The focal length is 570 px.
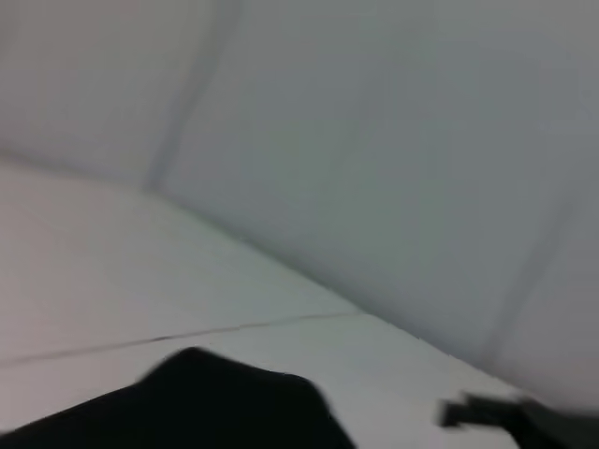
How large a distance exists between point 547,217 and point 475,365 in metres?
0.250

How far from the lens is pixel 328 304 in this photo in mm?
876

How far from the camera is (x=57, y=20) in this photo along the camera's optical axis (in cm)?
88.4

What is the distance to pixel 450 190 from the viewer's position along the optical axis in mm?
925

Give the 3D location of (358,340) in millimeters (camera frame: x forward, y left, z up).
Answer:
(777, -90, -154)

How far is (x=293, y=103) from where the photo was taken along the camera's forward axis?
1.082 meters

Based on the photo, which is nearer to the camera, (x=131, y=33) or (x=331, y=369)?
(x=331, y=369)

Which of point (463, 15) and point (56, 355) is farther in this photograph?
point (463, 15)

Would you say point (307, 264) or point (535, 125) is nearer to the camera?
point (535, 125)

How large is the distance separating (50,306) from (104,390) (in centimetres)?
12.1

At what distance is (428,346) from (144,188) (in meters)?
0.597

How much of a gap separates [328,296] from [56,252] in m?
0.450

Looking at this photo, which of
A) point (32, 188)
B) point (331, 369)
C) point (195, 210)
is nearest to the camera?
point (331, 369)

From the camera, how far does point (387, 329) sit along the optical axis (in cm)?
89.8

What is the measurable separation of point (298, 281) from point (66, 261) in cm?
41.4

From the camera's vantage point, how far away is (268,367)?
57.2 centimetres

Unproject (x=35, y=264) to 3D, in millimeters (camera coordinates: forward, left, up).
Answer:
(556, 249, -35)

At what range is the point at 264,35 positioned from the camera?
111.2 cm

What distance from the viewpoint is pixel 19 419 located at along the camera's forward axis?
1.132 ft

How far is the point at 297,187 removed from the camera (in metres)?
1.075

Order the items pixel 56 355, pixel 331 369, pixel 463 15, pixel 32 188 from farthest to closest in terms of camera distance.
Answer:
pixel 463 15, pixel 32 188, pixel 331 369, pixel 56 355

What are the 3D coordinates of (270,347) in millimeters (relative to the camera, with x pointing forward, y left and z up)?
(619, 25, -130)

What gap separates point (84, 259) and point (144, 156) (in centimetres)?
53.2
